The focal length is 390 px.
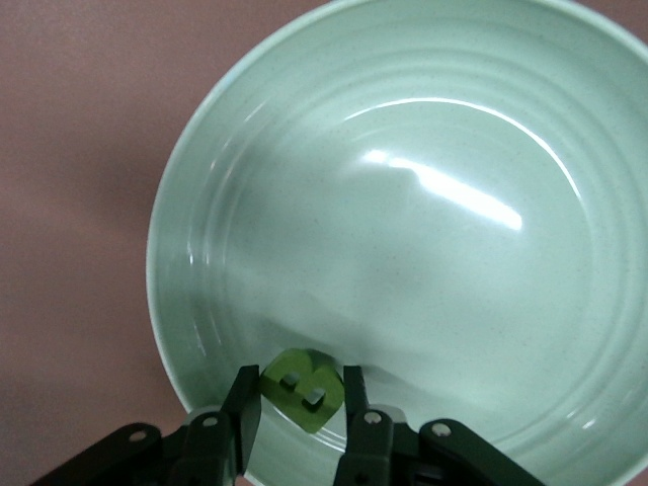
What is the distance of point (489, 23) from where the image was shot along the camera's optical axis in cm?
12.3

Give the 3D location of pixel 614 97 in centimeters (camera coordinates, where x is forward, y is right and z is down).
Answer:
(12.5, 9.3, -4.7)

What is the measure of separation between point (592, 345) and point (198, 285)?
0.152 m

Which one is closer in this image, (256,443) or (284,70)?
(284,70)

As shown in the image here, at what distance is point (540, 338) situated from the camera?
15.0 centimetres

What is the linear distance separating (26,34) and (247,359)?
6.08 inches

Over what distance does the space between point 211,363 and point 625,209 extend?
16.4 centimetres

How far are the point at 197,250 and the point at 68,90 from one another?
8.3 centimetres

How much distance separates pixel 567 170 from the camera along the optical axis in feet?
0.456

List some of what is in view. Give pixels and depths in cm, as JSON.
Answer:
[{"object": "green letter", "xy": [302, 387], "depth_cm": 14.8}, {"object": "plate", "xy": [425, 254], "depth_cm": 15.0}]

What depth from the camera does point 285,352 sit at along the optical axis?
0.502ft

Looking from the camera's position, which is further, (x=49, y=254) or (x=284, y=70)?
(x=49, y=254)

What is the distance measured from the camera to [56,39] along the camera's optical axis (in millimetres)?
151

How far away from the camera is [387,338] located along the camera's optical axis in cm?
15.6

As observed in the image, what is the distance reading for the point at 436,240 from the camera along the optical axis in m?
0.148

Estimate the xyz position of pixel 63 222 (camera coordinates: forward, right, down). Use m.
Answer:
(0.163, -0.111, -0.009)

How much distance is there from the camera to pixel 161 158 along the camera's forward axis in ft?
0.510

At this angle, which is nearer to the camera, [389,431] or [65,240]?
[389,431]
